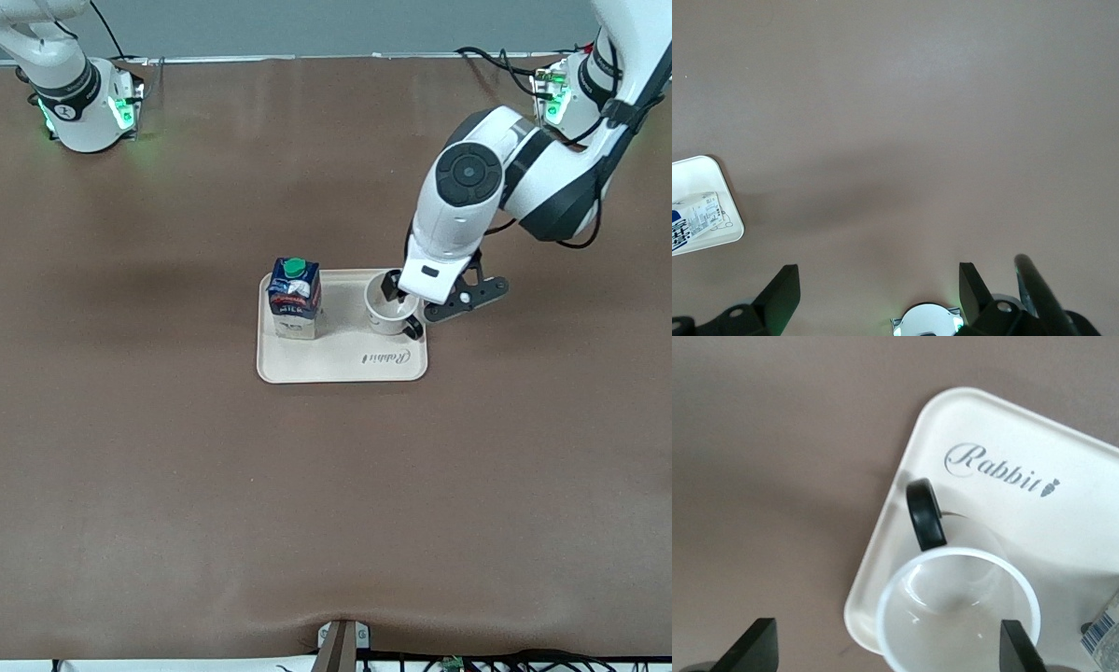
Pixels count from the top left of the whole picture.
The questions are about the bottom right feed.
Query: camera to the cup located at <955, 623> distance pls
Answer in mm. Roughly is fine. Digits only.
Result: 296
Query: Give me the depth of pixel <683, 593>. Answer in mm. Roughly is fine. Digits only.
Result: 323
Query: Using depth, how far is the cup located at <955, 623> from the tray located at <1104, 504> (mm)? Roughly is fine. Digits only.
Result: 147
